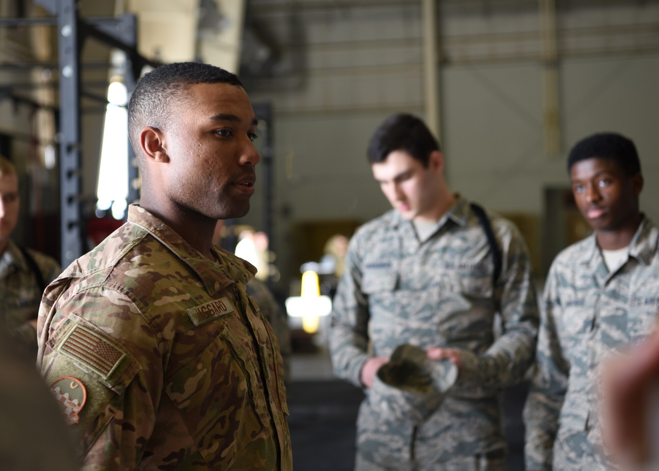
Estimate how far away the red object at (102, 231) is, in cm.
399.6
